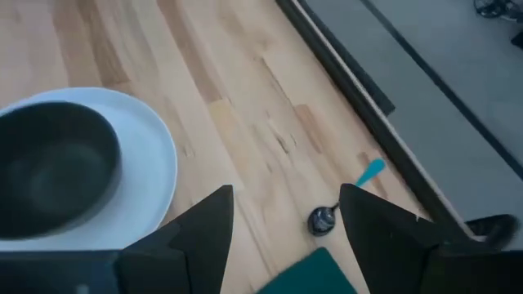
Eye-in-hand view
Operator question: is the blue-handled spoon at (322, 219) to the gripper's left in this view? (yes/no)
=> no
